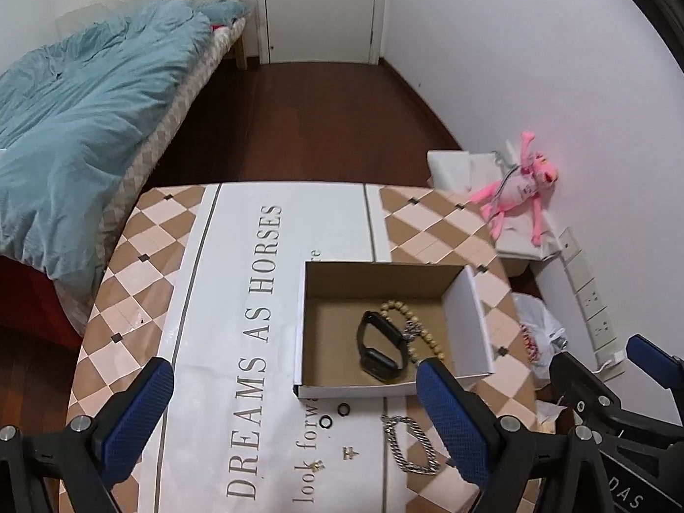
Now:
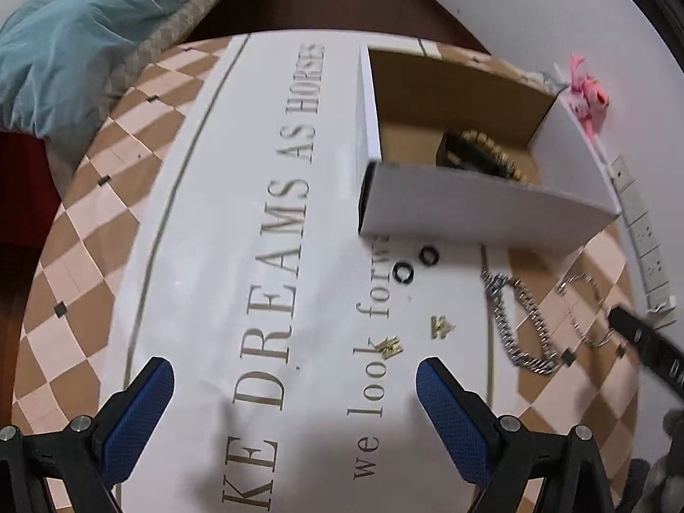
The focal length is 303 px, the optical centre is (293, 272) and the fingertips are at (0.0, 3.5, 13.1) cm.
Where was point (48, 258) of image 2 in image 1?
[80, 393]
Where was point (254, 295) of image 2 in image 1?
[234, 436]
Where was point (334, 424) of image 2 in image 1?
[285, 507]
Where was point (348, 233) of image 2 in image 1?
[291, 397]
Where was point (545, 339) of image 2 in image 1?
[431, 452]
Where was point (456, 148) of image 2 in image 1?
[374, 321]
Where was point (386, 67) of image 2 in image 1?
[319, 272]
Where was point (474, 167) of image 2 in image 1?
[385, 337]
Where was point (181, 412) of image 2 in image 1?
[196, 501]
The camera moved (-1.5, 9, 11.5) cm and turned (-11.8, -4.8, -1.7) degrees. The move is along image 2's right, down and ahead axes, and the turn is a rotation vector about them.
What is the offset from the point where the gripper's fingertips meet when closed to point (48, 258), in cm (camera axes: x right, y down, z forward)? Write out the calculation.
Same point in image 1: (80, 393)
Lens distortion: noticeable, but triangulation still works here
With the camera's turn undone = (80, 393) rotated by (11.8, 4.8, 1.7) degrees = (124, 316)
Shift in x = 124 - 48 = 76 px
Pixels from centre = 124 - 293 = -169 px
Depth = (focal length × move right - pixels from centre × move ahead) / shift = (303 × (-1.5) - (-169) × 11.5) / 76 = (-454.5 - (-1943.5)) / 76 = 1489 / 76 = 19.6 cm
Right of the camera ≈ -20.9 cm
Down from the camera ≈ -1.2 cm
Offset = (right, down, depth) - fingertips = (-20.9, -1.2, 19.6) - (0.0, 3.5, 13.1) = (-20.9, -4.7, 6.5) cm
Would the fingertips close on that exact spot? no
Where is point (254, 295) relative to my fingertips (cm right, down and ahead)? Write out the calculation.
Same point in image 1: (234, 436)
Lens distortion: too large to triangulate
Estimated depth ≈ 17.9 cm
Right of the camera = (x - centre x) × depth / focal length = (254 - 293) × 17.9 / 303 = -2.3 cm
Down from the camera = (y - centre y) × depth / focal length = (295 - 272) × 17.9 / 303 = 1.4 cm
Offset = (right, down, depth) - fingertips = (-2.3, 1.4, 17.9) - (0.0, 3.5, 13.1) = (-2.3, -2.1, 4.8) cm
Would the fingertips close on that exact spot? no
